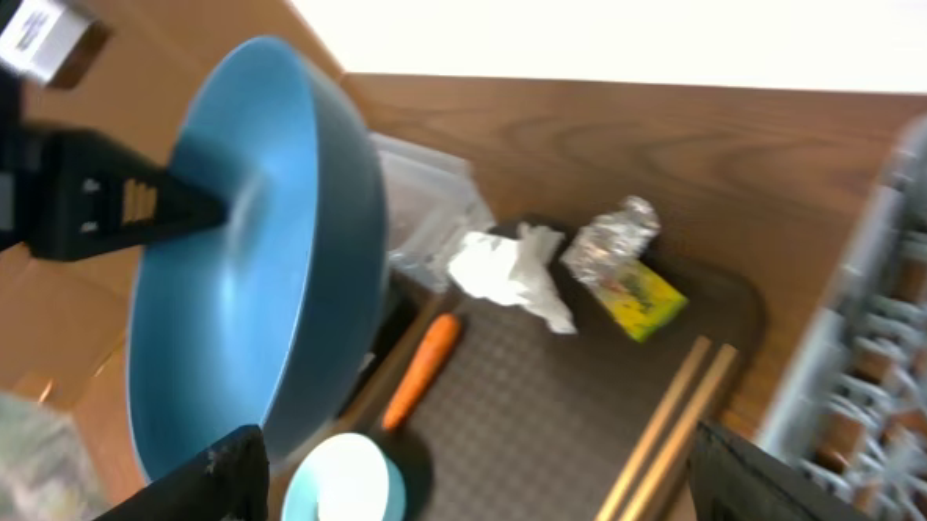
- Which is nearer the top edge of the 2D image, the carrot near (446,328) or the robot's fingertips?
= the carrot near (446,328)
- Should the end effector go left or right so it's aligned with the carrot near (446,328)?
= left
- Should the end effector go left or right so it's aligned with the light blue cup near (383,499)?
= left
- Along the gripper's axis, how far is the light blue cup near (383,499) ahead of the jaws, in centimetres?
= 24.2
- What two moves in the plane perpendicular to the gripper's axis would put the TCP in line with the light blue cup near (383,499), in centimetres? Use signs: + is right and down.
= [-8.8, 27.7]
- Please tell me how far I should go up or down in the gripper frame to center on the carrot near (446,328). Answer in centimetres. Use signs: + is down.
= 19.3
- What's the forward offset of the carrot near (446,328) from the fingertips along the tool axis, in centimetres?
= 38.6
